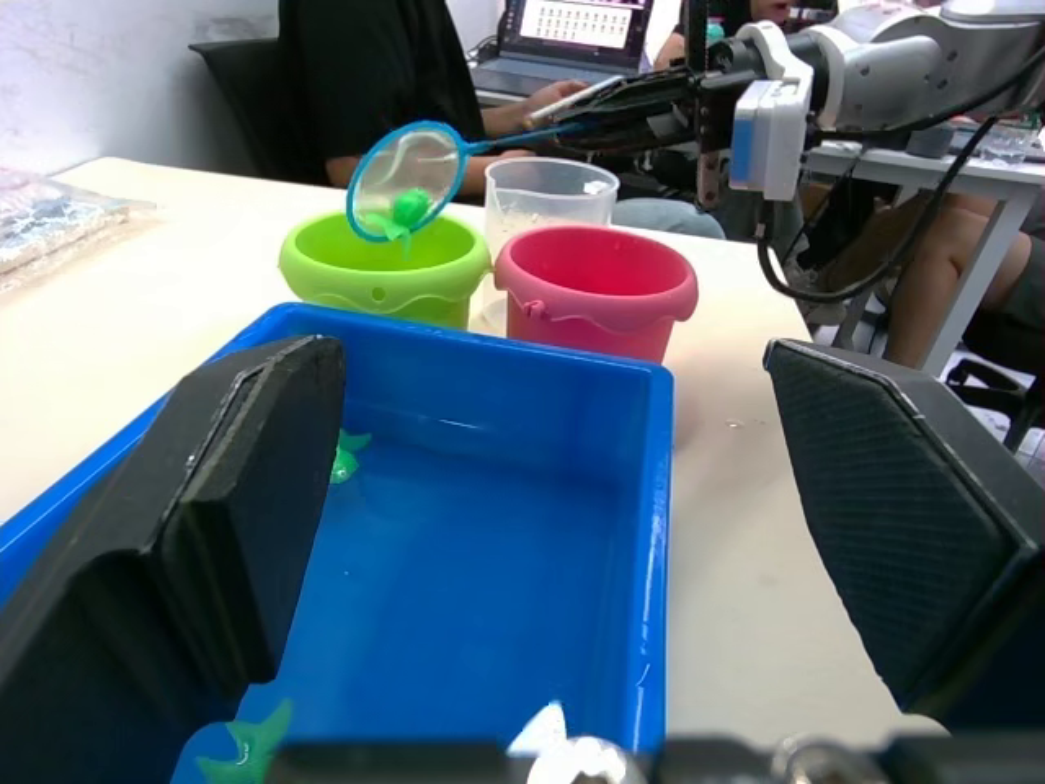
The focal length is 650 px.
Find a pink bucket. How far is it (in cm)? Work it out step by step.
Location: (600, 314)
Opposite edges: (495, 272), (694, 305)
Apparent span = √((694 − 495)² + (305 − 272)²) = 202 px
Actual span ≈ 10.8 cm
Distance from the camera = focal length × actual span ÷ apparent span = 650 × 10.8 ÷ 202 = 34.8 cm
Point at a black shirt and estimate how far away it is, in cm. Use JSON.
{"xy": [379, 66], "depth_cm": 89.4}
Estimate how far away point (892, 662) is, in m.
0.07
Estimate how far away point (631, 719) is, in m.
0.15
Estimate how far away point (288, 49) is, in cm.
88.8
